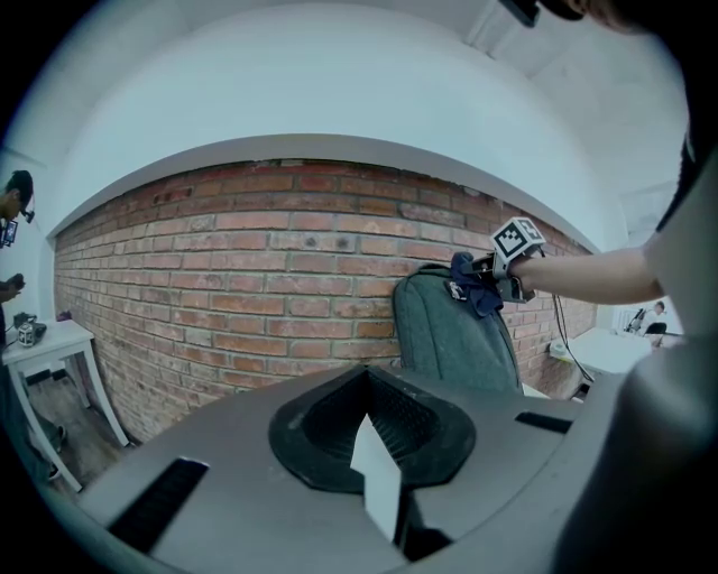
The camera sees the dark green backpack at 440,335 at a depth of 28 centimetres.
